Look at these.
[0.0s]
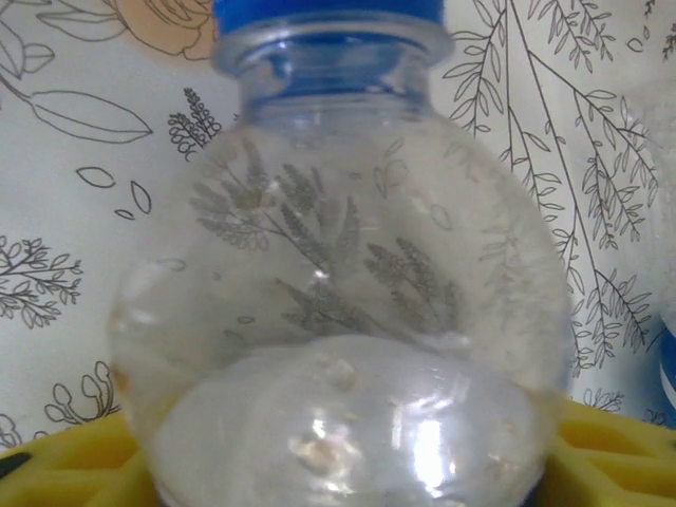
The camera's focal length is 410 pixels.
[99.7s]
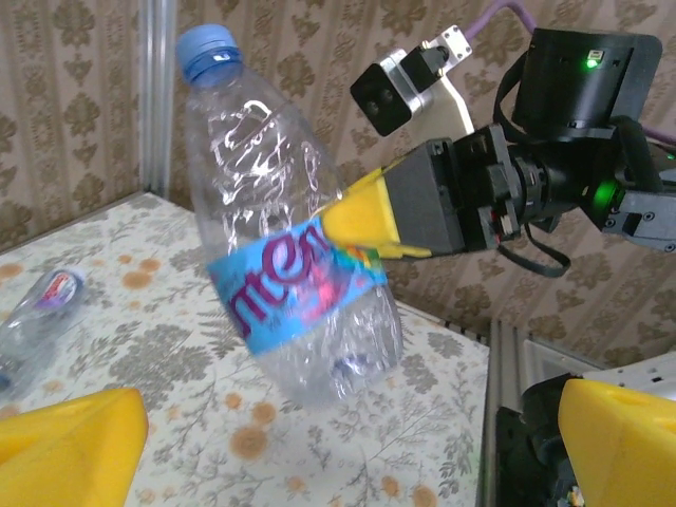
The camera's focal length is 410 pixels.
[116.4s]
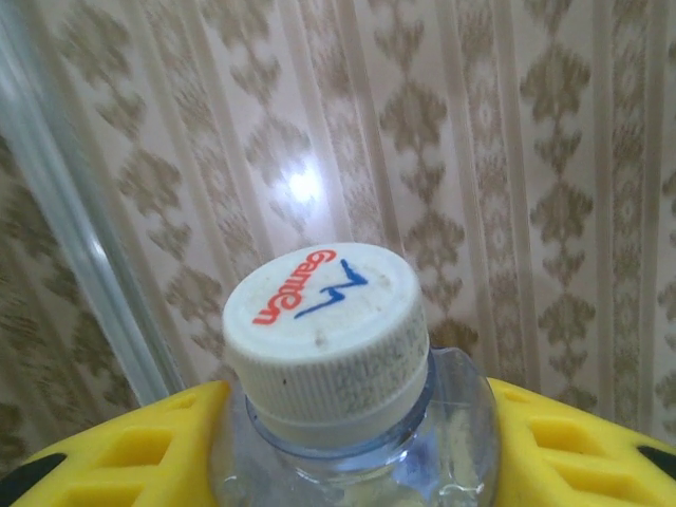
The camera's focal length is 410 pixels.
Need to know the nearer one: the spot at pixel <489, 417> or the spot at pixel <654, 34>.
the spot at pixel <489, 417>

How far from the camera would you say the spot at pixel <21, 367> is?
34.3 cm

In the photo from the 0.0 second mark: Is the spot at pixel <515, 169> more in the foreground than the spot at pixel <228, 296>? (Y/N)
N

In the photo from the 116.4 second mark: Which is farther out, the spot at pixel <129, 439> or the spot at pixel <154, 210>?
the spot at pixel <154, 210>

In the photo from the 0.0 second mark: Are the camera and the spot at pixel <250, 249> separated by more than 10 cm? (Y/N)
N

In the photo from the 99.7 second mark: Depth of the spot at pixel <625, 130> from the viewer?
25.1 cm

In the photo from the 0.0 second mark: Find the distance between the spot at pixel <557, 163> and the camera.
10.6 cm

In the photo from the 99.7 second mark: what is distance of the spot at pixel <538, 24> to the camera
54.1 cm

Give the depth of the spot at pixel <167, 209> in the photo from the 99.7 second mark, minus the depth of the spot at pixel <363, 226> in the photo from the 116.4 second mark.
32.6 cm

